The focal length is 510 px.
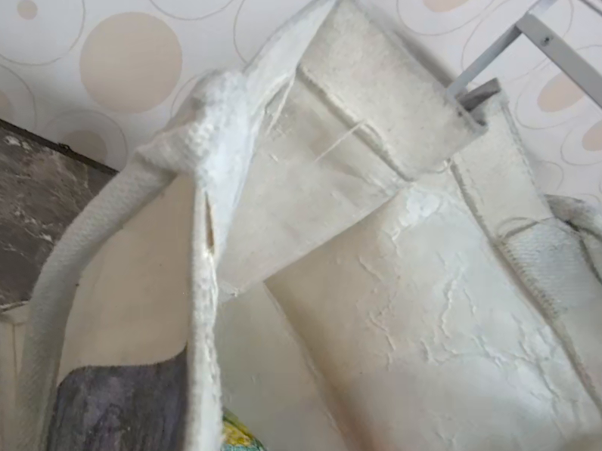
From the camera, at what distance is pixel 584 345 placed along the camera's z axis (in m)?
0.272

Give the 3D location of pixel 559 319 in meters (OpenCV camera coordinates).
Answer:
(0.110, 0.041, 0.274)

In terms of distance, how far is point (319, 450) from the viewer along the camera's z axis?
1.072 feet

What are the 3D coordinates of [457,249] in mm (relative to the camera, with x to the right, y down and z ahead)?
(72, 12, 285)

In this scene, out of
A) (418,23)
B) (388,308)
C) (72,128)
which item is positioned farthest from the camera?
(418,23)

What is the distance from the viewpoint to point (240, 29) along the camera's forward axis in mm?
514

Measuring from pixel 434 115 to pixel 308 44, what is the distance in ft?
0.173

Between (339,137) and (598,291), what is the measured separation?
14.2 cm

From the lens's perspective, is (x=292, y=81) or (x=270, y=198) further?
(x=270, y=198)

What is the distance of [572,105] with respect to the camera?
2.411 feet

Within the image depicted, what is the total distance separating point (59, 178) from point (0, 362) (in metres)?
0.208

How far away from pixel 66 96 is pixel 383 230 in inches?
14.42

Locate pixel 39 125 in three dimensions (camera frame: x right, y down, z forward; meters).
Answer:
(-0.276, -0.103, 0.495)

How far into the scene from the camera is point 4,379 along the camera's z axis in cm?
29.8

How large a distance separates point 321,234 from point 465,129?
72mm

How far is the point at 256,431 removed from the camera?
1.072 feet

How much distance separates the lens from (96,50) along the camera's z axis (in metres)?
0.470

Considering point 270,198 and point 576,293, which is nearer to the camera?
point 270,198

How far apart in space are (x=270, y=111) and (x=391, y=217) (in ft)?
0.348

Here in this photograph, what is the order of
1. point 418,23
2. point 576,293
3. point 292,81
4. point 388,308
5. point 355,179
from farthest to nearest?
point 418,23 > point 388,308 > point 576,293 > point 355,179 > point 292,81

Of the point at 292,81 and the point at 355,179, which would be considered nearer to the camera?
the point at 292,81

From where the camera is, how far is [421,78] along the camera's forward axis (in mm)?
199

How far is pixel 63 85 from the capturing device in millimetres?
480
